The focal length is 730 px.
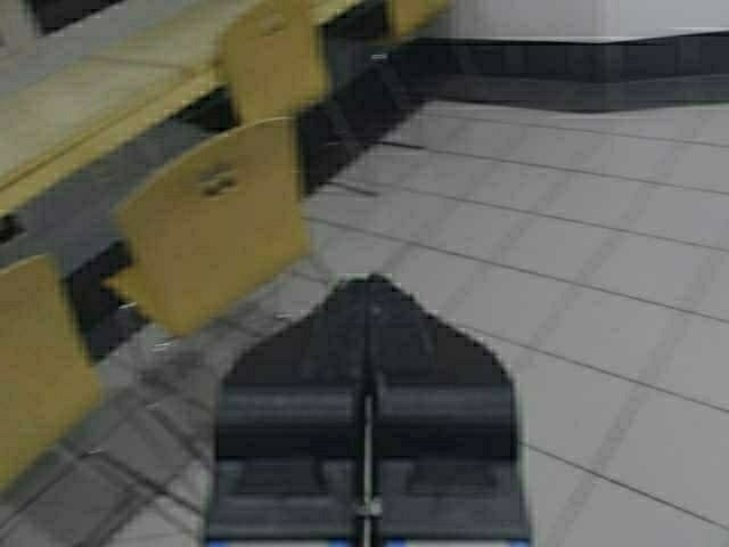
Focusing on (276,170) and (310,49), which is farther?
(310,49)

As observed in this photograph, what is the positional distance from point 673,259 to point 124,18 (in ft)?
5.839

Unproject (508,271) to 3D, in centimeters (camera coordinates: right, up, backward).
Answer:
(29.4, -4.3, -196.1)

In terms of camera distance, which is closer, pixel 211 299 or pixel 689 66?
pixel 211 299

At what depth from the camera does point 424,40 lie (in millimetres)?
2955

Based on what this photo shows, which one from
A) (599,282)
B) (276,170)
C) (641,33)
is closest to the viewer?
(276,170)

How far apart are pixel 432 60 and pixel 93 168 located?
1.449m

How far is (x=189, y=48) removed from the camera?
6.594 feet

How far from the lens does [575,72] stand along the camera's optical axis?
8.852 feet

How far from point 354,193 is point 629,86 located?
3.478ft

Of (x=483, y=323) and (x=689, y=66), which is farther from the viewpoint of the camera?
(x=689, y=66)

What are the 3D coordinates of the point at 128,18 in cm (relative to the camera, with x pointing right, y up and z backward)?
(-84.8, 74.7, -230.6)

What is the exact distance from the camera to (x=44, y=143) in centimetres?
165.7

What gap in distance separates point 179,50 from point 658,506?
1.632m

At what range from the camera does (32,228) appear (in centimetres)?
204.0

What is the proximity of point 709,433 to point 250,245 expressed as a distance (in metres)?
0.961

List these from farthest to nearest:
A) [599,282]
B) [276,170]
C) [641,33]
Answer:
[641,33] → [599,282] → [276,170]

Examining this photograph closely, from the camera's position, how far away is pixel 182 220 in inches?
50.76

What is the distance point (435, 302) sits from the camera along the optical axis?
1935mm

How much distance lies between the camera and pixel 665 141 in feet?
7.529

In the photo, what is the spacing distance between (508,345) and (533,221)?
0.506 meters

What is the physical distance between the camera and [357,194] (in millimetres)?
2473

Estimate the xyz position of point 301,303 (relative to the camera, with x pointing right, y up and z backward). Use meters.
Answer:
(-0.270, -0.134, -2.062)
